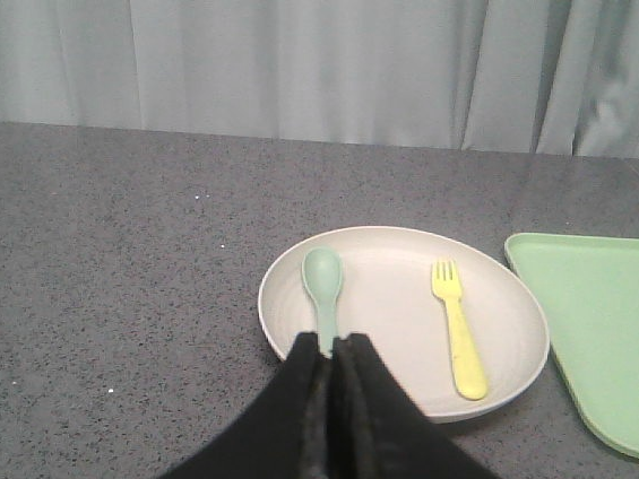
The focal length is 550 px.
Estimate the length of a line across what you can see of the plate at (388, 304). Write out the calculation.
Actual size ≈ 22.1 cm
Edge pixels: (275, 261), (539, 369)
Size in pixels = √((539 - 275)² + (369 - 261)²) = 285 px
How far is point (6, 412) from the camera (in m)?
0.36
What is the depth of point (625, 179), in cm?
73.7
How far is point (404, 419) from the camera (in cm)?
8.4
